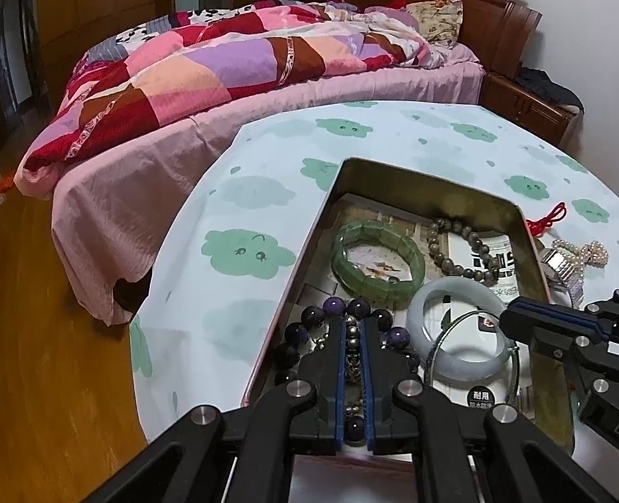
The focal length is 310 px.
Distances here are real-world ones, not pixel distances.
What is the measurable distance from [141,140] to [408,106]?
0.588 m

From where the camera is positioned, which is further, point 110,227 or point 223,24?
point 223,24

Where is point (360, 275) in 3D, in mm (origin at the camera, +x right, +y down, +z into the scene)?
(31, 15, 185)

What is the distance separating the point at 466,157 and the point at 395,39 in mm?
1131

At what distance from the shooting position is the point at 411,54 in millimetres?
1073

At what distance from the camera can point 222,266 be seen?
201 millimetres

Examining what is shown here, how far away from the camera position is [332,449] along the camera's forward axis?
0.067 metres

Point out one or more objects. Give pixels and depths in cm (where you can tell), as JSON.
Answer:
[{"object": "open metal tin", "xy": [339, 182]}, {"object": "red-cord charm", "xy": [554, 217]}, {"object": "green bangle", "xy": [378, 260]}, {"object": "metal watch", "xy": [564, 271], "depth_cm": 18.2}, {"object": "purple bead bracelet", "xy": [334, 306]}, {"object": "pearl necklace", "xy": [588, 253]}]

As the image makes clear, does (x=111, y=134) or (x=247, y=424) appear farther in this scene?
(x=111, y=134)

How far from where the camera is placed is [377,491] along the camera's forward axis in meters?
0.110

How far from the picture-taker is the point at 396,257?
218 millimetres

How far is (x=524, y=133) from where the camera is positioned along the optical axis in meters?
0.384

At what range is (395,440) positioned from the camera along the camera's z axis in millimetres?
63

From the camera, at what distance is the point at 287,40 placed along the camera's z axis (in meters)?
0.832

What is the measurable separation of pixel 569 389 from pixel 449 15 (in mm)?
1920

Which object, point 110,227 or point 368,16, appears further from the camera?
point 368,16

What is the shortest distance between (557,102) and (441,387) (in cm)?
170.2

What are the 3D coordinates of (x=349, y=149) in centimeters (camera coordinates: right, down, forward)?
(4.1, -10.8, 31.2)
